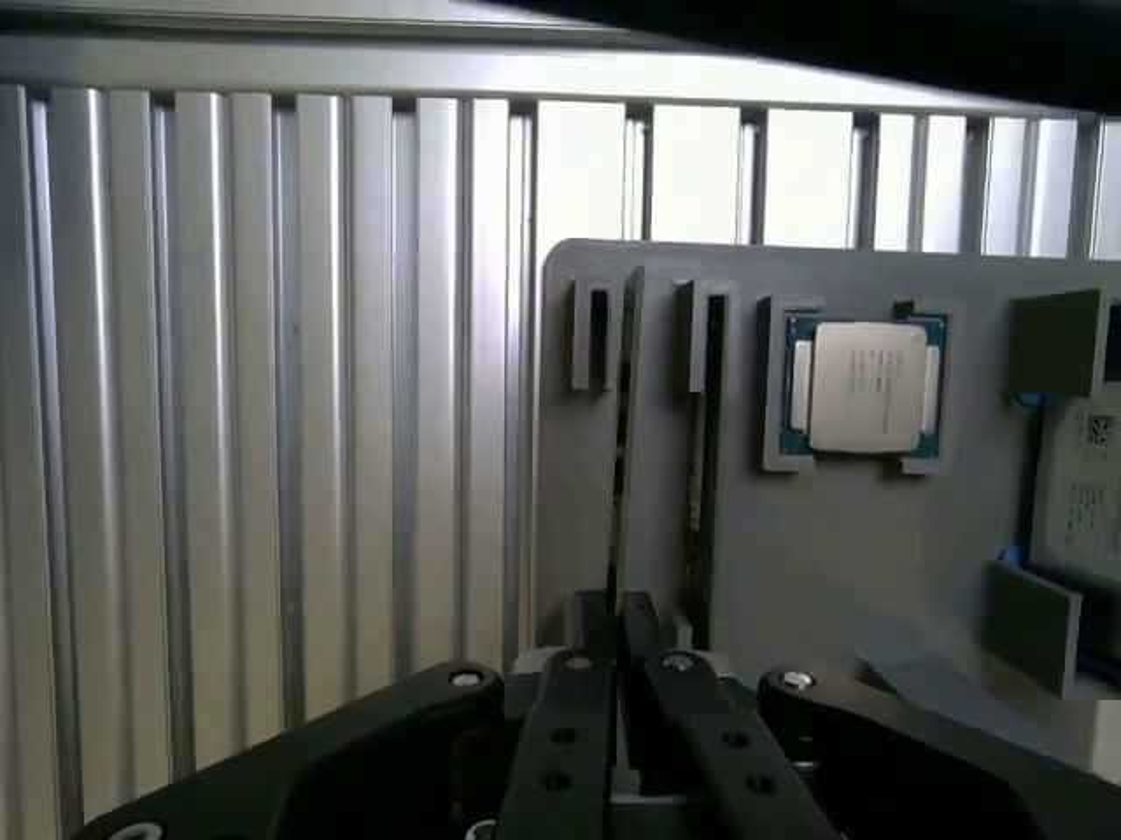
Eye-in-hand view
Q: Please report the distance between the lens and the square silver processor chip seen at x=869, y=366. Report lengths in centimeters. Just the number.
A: 22.2
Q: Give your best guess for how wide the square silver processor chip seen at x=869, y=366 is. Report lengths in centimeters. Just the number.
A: 3.7
